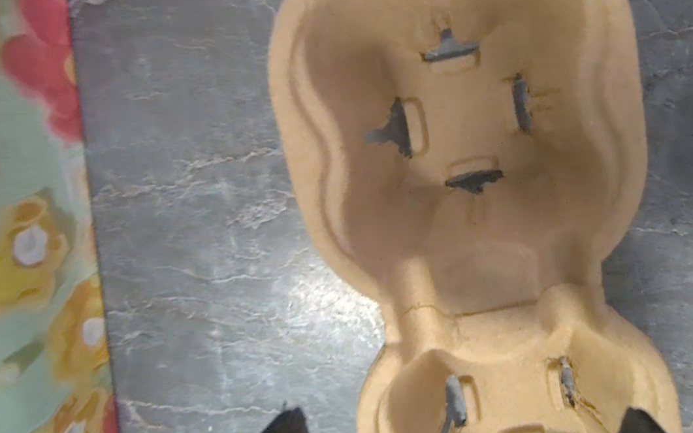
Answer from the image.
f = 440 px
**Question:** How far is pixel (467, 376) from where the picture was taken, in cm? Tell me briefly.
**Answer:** Maybe 18 cm.

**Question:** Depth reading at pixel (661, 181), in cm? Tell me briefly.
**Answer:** 15 cm, roughly.

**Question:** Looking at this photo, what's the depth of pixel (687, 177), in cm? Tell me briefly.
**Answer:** Approximately 14 cm.

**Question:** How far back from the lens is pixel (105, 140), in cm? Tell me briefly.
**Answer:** Maybe 21 cm.

